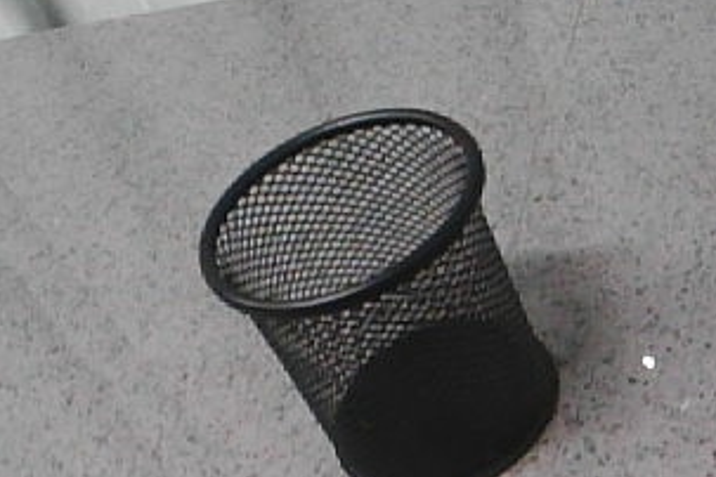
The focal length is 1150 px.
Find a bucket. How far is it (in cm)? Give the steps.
Location: (383, 301)
Endpoints: (273, 349), (505, 269)
Size in the image = sqrt((505 - 273)**2 + (349 - 269)**2) = 245 px
Real size ~ 7.3 cm
Depth = focal length * real size / size in the image = 1150 * 7.3 / 245 = 34.3 cm
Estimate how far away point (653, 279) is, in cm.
41.4
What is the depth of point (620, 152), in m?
0.470
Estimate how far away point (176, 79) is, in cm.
63.2
